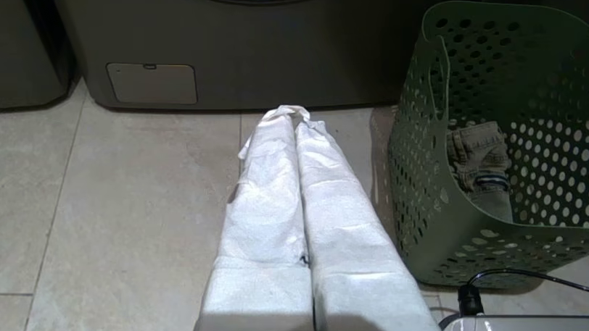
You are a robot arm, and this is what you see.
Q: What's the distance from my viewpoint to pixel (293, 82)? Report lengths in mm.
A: 894 mm
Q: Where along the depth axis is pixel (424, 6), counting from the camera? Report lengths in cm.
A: 79.1 cm
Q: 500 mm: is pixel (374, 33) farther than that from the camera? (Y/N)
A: Y
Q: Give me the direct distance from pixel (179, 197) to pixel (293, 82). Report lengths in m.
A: 0.304 m
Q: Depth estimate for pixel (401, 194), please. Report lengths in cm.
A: 79.7 cm
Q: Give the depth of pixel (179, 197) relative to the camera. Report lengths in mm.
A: 845 mm
